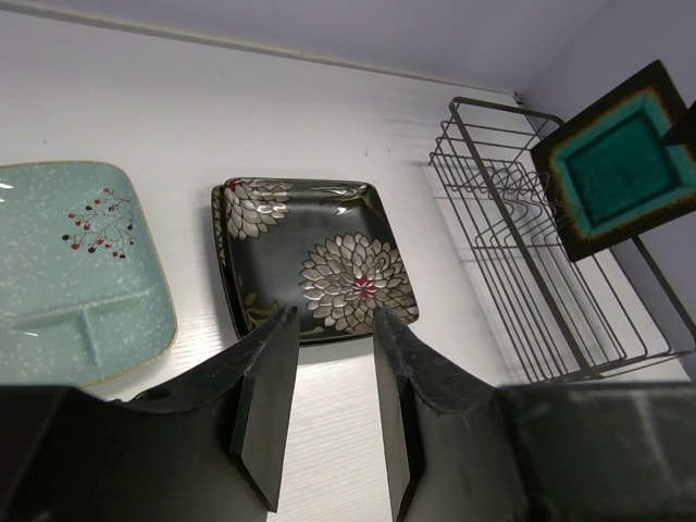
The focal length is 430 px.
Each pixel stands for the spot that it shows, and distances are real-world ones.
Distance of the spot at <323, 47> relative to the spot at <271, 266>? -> around 46.3cm
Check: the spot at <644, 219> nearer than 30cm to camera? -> no
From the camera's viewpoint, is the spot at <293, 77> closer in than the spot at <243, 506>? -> no
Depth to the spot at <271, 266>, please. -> around 43.7cm
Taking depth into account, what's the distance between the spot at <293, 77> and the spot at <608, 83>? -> around 60.6cm
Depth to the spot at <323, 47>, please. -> around 71.3cm
